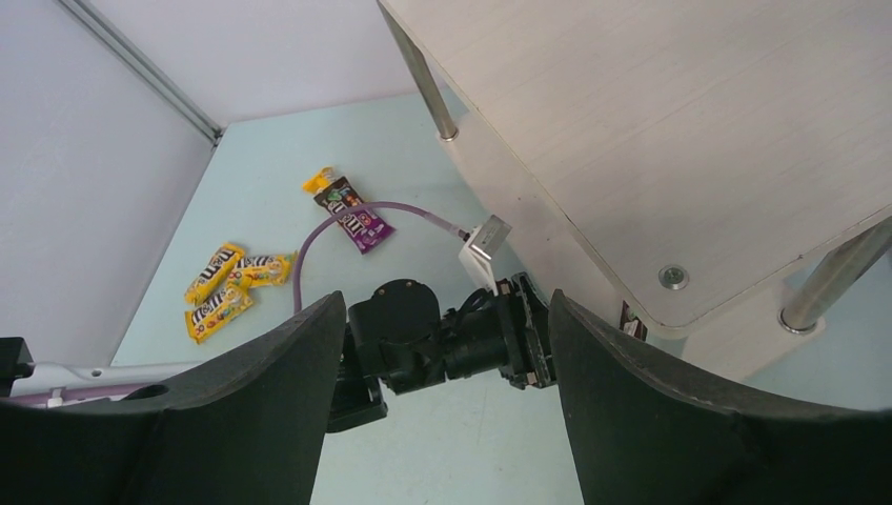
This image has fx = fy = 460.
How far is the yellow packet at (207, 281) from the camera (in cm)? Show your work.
Real size ~ 12.2 cm
Edges: (190, 303), (236, 245)
Size in the image = sqrt((236 - 190)**2 + (303 - 245)**2) = 74 px
Depth = focal length * real size / size in the image = 460 * 12.2 / 74 = 75.8 cm
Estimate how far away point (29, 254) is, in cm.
73.9
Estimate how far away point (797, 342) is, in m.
0.416
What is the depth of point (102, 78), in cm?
85.0
